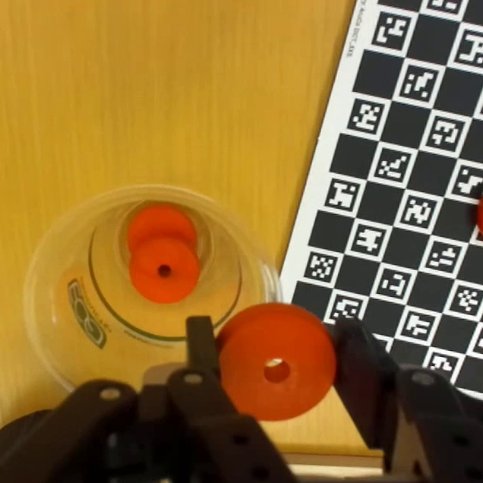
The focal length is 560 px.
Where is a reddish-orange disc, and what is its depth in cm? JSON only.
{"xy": [163, 264], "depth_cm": 28.9}
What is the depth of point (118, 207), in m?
0.302
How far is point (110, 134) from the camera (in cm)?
29.1
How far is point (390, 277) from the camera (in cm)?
29.9
